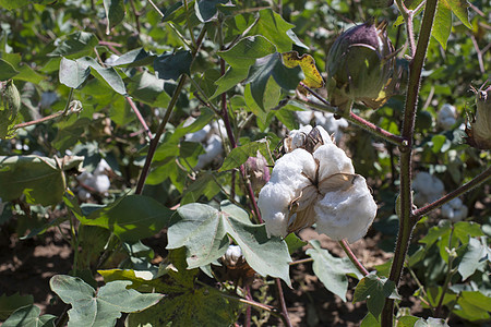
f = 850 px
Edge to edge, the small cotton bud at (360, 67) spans 0.036 m.
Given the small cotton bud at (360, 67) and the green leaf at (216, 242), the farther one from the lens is the green leaf.
